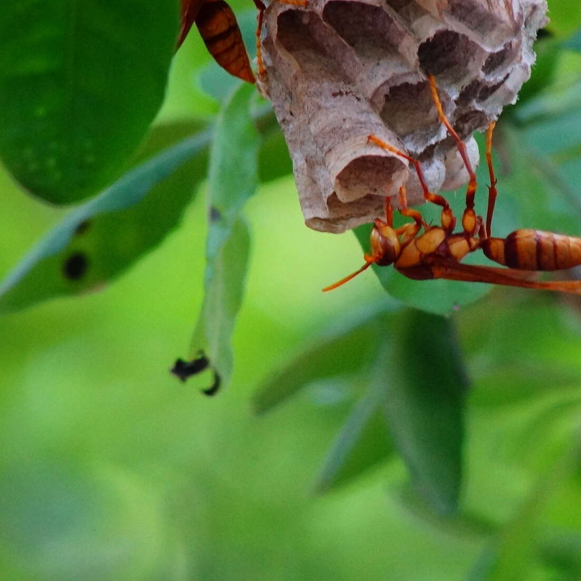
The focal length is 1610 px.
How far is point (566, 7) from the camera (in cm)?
17.4
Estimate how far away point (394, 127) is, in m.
0.156
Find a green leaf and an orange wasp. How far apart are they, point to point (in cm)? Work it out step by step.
Green leaf: pixel (227, 236), depth: about 14.8 cm
Orange wasp: pixel (476, 233), depth: about 16.5 cm
Difference in the image plane: about 2.3 cm
Depth difference = 16.5 - 14.8 = 1.7 cm
Straight-line distance = sqrt(difference in the image plane^2 + depth difference^2) = sqrt(2.3^2 + 1.7^2) = 2.9 cm
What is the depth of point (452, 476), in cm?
18.3
